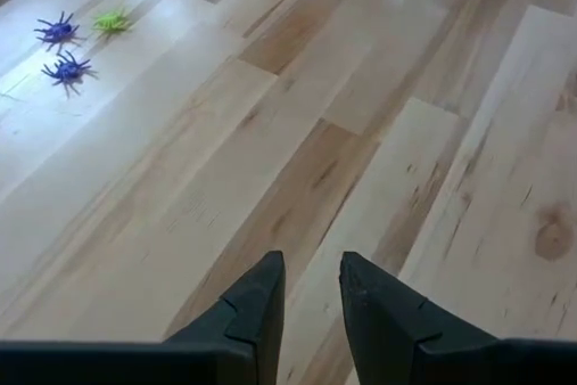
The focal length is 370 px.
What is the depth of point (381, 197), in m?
0.218
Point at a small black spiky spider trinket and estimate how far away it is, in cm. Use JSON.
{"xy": [68, 72], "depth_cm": 27.2}
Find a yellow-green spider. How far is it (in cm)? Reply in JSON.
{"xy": [112, 23], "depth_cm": 29.7}
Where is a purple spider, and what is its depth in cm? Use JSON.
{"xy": [58, 33], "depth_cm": 29.3}
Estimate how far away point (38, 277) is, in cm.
19.9
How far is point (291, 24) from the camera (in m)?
0.292
